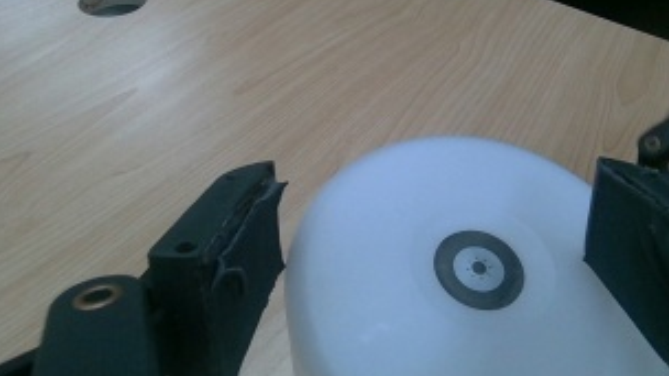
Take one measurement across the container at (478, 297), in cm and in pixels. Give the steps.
Actual size ≈ 6.0 cm
Opposite edges: (287, 282), (599, 282)
Apparent size = 599 − 287 = 312 px
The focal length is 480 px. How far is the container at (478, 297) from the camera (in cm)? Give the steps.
Depth = focal length × actual size / apparent size = 480 × 6.0 / 312 = 9.2 cm
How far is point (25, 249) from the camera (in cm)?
22.1
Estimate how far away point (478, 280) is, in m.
0.090
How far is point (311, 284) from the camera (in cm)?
8.9
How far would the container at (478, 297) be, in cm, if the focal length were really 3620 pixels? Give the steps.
Depth = focal length × actual size / apparent size = 3620 × 6.0 / 312 = 69.6 cm
